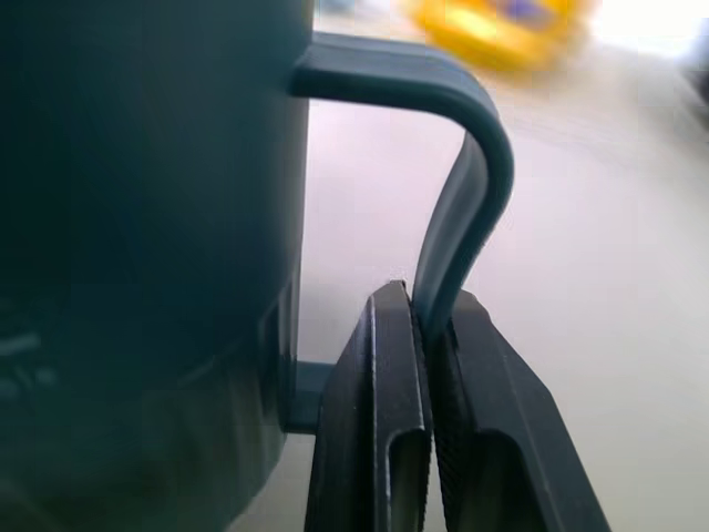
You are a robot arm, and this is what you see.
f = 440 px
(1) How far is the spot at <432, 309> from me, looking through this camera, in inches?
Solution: 3 inches
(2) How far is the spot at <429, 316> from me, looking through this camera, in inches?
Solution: 3 inches
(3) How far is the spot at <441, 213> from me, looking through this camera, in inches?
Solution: 3 inches
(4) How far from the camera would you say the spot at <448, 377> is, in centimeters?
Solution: 6 centimeters
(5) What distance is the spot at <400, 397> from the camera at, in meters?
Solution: 0.06 meters
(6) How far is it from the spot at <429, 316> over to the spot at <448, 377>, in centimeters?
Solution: 1 centimeter
